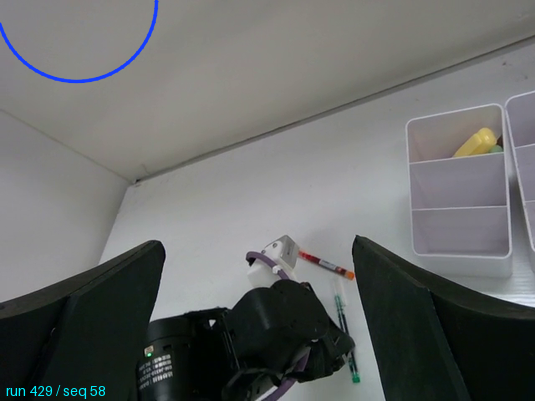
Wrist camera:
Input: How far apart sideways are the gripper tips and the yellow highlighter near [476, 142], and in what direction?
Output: It's 22.6 cm to the right.
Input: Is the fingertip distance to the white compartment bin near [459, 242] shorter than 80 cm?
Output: yep
